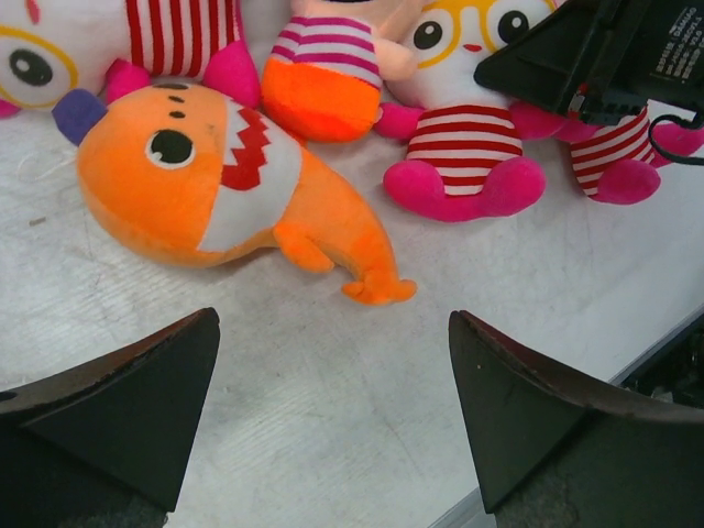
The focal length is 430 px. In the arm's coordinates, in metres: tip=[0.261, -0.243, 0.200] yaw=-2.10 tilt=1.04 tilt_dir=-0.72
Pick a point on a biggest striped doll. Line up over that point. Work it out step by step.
Biggest striped doll: at (465, 171)
Spot straight below the gripper: (267, 318)
Offset right in the picture ≈ 0.127 m
Offset up in the picture ≈ 0.106 m
Picture right, in the arm's axes = (cos(yaw), sin(yaw)) = (cos(-2.10), sin(-2.10)) = (-0.505, -0.863)
Picture up, in the arm's axes = (-sin(yaw), cos(yaw)) = (0.863, -0.505)
Move = offset right · picture right + offset up · picture up = 0.127 · (-0.505, -0.863) + 0.106 · (0.863, -0.505) = (0.027, -0.163) m
Goal = tip + move = (0.261, -0.243) + (0.027, -0.163) = (0.288, -0.406) m
Distance to move = √(0.027² + (-0.163)²) = 0.165 m
Lined up before moving (within 0.02 m)? 0.165 ≥ 0.02, so no
